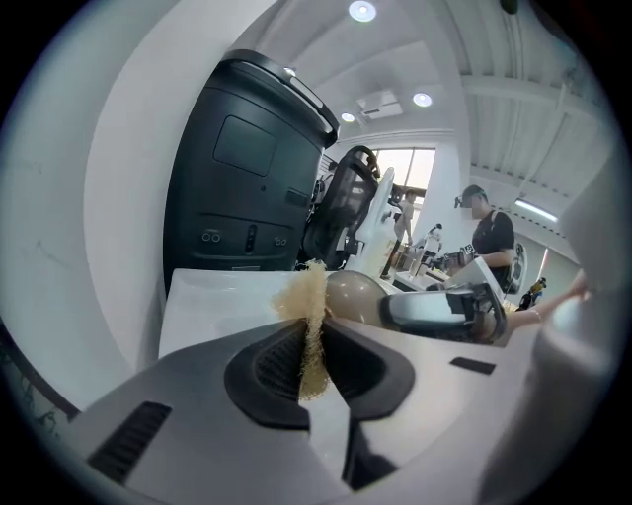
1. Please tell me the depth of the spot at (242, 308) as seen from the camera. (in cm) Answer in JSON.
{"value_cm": 24.9}
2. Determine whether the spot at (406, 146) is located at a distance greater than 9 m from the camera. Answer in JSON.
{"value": false}
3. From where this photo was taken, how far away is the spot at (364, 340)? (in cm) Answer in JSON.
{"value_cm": 6.9}
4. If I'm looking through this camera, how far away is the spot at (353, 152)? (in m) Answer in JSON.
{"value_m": 0.725}
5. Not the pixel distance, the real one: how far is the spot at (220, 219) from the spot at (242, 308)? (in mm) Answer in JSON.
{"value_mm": 239}
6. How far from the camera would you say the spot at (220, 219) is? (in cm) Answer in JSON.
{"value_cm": 34.8}
